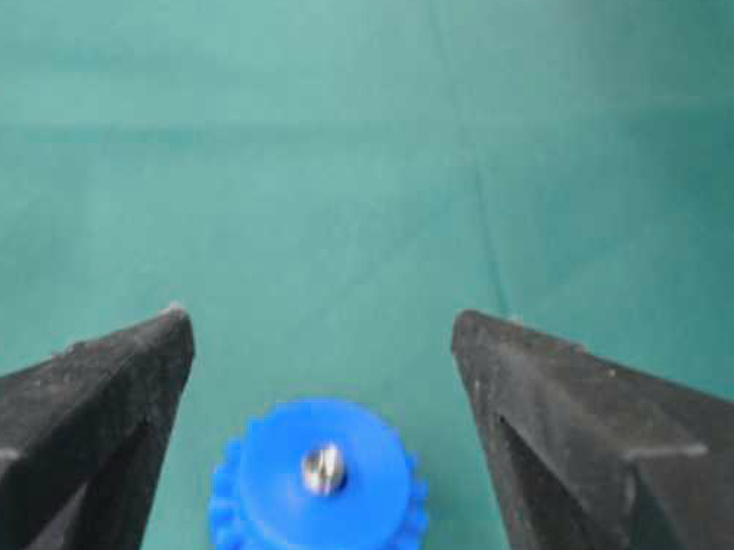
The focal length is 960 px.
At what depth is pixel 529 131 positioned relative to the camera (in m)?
0.417

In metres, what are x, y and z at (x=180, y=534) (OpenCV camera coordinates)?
(-0.058, 0.081, 0.296)

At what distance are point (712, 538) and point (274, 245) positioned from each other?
0.978 ft

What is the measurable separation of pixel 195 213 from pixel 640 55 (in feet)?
0.743

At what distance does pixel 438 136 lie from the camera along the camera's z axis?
409 millimetres

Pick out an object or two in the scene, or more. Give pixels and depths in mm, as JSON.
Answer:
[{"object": "worktop", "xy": [307, 109], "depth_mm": 408}]

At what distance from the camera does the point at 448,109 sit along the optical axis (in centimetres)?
41.9

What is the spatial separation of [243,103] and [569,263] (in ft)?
0.493

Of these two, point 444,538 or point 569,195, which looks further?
point 569,195

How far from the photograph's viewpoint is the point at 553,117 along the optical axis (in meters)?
0.424

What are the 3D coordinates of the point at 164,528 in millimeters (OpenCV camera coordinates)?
(-63, 79, 296)

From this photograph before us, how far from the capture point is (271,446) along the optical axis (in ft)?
0.885

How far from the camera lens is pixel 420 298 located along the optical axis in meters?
0.360

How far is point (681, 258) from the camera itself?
1.270ft

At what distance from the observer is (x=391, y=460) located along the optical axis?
0.893 ft

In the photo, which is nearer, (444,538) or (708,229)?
(444,538)

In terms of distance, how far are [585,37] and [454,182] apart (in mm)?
118
